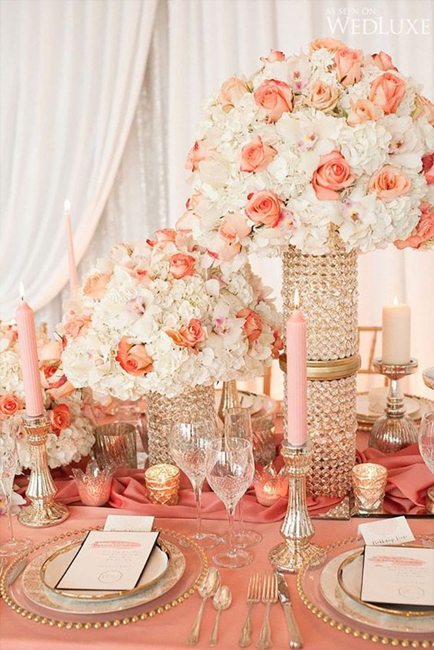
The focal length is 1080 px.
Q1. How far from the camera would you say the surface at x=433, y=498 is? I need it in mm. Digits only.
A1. 1903

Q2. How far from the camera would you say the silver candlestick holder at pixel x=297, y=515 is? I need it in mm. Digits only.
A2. 1748

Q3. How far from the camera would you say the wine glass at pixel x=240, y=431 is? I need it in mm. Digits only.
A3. 1907

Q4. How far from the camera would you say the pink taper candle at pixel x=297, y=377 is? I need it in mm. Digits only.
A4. 1698

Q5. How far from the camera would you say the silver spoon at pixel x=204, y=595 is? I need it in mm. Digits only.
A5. 1664

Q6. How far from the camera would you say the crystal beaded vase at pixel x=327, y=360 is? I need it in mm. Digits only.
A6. 1910

